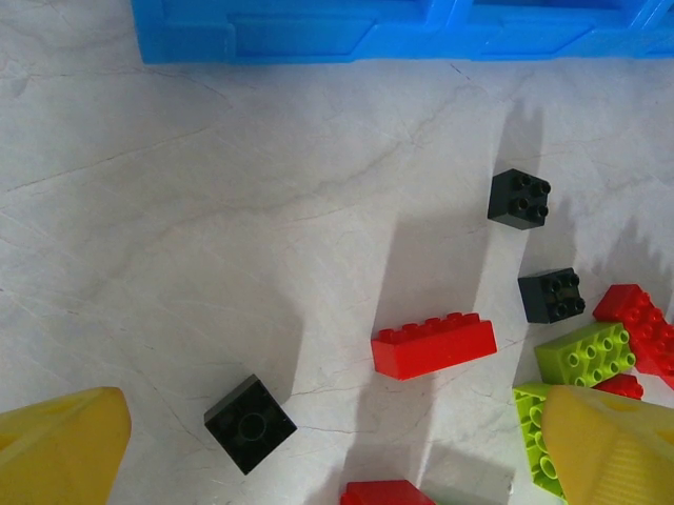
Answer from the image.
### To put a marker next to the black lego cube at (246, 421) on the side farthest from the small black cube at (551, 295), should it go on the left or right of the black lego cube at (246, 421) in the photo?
Left.

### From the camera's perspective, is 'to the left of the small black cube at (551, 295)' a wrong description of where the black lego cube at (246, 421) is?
No.

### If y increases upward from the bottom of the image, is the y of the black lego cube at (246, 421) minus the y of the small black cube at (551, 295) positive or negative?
Negative.

